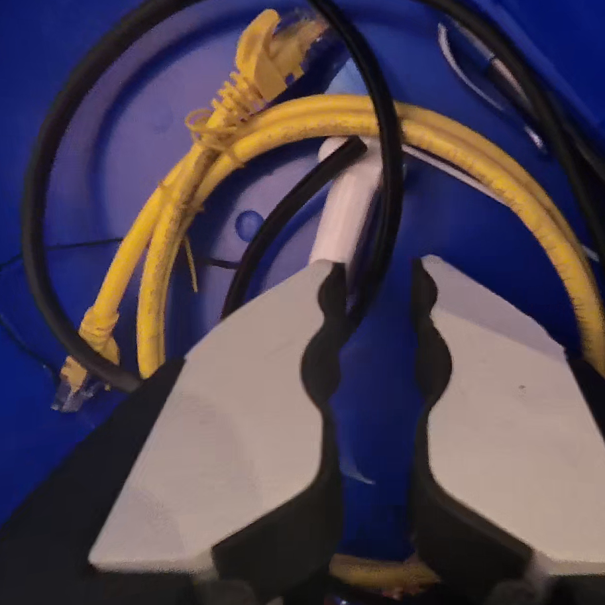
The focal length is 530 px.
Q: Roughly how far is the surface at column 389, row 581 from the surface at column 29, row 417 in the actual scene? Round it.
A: 12 centimeters.
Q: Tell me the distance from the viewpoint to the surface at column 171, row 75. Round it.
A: 17 centimeters.
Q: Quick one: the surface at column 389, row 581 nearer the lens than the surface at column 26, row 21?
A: Yes.
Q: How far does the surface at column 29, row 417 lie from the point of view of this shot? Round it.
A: 18 centimeters.
